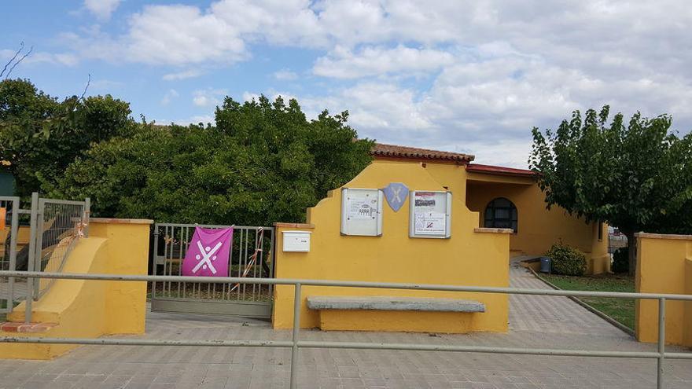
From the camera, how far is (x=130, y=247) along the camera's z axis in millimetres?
7992

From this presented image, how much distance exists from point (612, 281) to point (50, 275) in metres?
16.4

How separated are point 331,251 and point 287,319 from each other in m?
1.24

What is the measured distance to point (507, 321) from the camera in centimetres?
915

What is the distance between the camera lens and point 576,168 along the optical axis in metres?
16.7

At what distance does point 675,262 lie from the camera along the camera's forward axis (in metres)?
8.60

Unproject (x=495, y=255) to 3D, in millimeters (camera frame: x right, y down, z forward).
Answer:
(2404, 972, 9055)

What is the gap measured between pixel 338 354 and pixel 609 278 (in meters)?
14.0

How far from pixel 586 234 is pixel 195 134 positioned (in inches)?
576

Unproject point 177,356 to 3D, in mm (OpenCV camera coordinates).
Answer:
(-1974, 1895, 6602)

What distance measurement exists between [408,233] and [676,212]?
37.9 feet

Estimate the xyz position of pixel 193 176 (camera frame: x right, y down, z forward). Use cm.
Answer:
(-325, -39, 1205)

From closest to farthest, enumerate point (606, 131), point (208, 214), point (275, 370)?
1. point (275, 370)
2. point (208, 214)
3. point (606, 131)

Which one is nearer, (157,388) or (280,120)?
(157,388)

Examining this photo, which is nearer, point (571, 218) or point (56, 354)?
point (56, 354)

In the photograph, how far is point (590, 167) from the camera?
16.6m

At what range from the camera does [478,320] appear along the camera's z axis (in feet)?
29.1

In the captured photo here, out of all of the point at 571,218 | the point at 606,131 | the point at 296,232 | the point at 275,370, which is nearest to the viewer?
the point at 275,370

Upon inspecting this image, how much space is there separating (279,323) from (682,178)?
43.3 feet

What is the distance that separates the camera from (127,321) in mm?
7918

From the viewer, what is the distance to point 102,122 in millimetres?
14555

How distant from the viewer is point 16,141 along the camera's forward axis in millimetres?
12594
